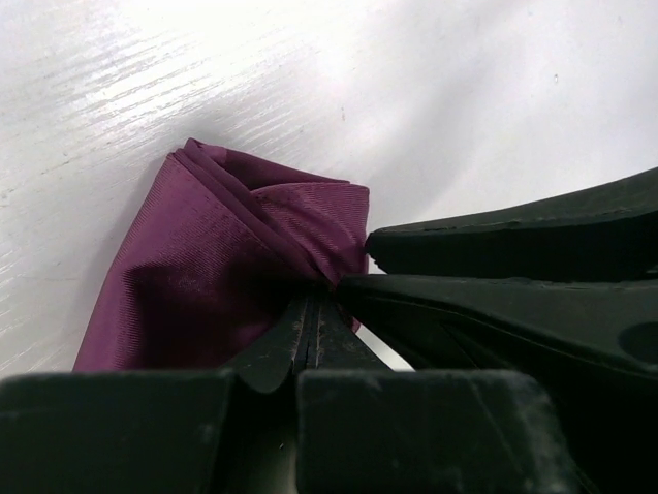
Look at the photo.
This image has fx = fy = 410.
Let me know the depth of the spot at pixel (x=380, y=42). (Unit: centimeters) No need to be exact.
about 16cm
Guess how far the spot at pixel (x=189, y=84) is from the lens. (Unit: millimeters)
about 125mm
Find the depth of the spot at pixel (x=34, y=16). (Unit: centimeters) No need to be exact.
about 10cm
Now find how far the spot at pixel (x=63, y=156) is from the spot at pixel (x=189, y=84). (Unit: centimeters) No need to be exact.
about 4cm
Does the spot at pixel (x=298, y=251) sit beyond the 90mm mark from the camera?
yes
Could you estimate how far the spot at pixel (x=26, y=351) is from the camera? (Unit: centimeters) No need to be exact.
about 11cm
